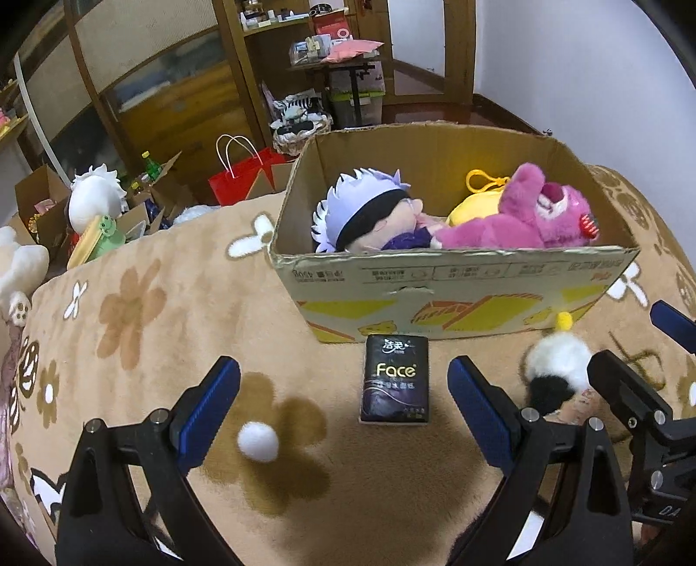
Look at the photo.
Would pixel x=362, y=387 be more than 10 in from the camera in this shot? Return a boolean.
false
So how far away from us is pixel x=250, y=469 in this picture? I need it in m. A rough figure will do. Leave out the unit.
0.16
